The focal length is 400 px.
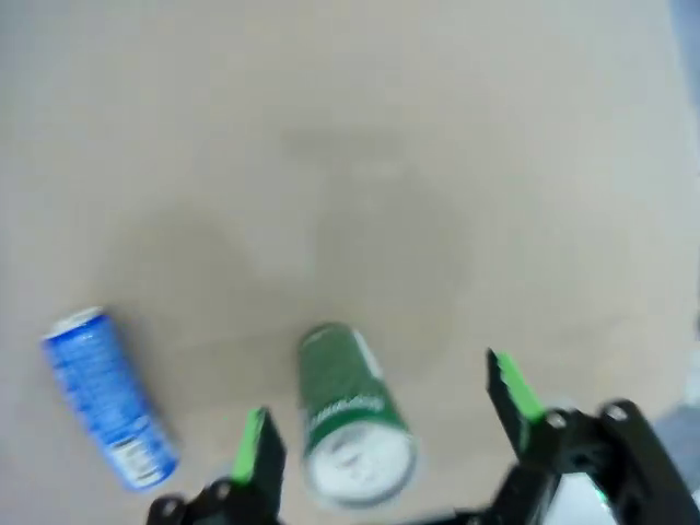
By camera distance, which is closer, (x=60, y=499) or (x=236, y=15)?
(x=236, y=15)

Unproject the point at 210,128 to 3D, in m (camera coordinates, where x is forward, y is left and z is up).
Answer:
(0.243, 0.094, 0.094)

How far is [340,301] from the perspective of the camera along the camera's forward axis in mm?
283

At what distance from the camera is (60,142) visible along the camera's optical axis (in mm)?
223

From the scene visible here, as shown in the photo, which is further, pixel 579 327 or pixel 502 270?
pixel 579 327

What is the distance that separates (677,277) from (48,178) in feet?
2.017

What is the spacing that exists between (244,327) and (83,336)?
11.4 centimetres

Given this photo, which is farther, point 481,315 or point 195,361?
point 481,315

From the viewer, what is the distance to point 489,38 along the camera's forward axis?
0.853 ft

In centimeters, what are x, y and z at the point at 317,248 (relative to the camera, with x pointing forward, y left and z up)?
(27.3, 2.3, 1.4)

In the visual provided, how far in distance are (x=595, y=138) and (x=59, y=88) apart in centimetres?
43.8

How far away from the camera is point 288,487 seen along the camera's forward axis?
313mm

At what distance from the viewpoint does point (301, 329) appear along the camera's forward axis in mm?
283

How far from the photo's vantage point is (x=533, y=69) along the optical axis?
10.65 inches

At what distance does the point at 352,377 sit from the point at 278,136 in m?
0.162

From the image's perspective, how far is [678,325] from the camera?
1.195 feet

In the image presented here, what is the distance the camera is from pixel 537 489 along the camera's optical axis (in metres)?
0.067

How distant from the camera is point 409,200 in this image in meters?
0.276

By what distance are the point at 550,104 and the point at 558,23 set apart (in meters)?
0.081

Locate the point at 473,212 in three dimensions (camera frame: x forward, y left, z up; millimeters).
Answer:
(286, -92, 42)

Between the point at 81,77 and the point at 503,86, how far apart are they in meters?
0.317
